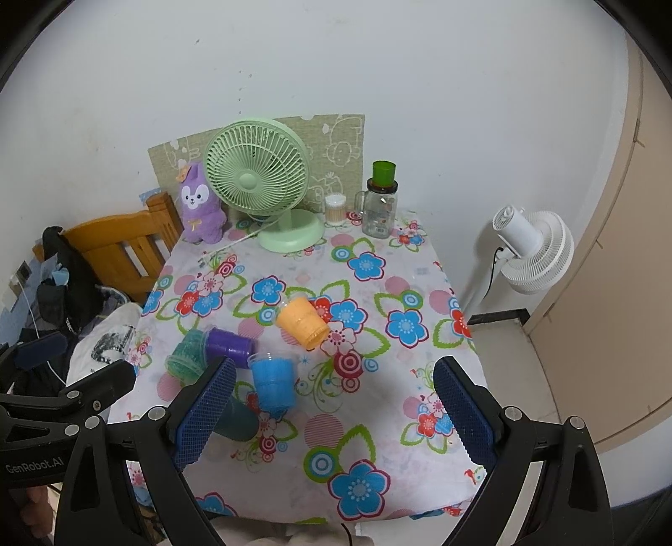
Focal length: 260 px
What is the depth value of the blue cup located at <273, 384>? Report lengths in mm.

341 millimeters

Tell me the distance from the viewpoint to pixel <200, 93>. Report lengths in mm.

434 millimeters

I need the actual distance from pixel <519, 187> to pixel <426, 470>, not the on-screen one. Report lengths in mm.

868 millimeters

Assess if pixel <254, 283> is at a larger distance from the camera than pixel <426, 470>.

Yes

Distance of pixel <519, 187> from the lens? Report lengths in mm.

665 millimeters

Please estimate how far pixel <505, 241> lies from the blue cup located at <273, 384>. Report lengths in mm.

727 millimeters

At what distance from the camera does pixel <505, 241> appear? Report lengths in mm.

645 millimeters

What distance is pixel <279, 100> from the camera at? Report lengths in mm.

487 millimeters

